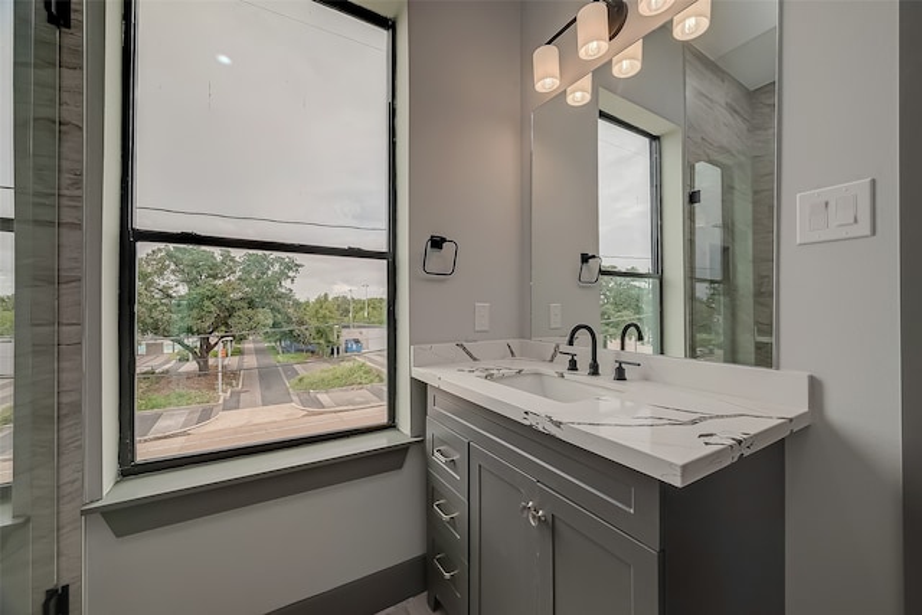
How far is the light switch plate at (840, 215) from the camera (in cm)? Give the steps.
Opposite edges: (796, 211), (874, 211)
Physical size ≈ 17.8 cm
Size in pixels = 874 - 796 = 78 px
Focal length ≈ 360 px
Depth = focal length × physical size / size in pixels = 360 × 17.8 / 78 = 82.2 cm
